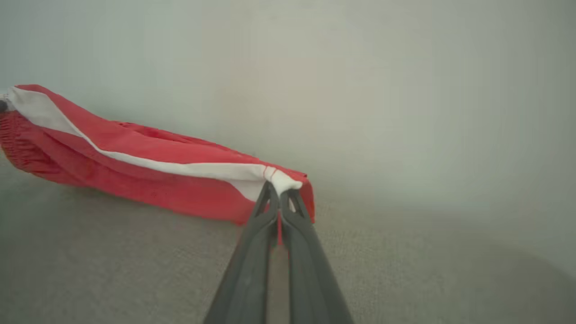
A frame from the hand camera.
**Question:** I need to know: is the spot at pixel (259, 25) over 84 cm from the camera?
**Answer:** no

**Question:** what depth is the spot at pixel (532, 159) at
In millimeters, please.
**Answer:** 305 mm

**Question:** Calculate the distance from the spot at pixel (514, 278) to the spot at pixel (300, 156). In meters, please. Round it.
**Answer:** 0.36 m

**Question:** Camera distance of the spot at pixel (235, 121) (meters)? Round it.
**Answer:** 0.47 m

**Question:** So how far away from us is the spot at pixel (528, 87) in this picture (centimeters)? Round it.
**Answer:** 26 cm

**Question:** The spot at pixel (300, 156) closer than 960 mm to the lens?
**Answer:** yes

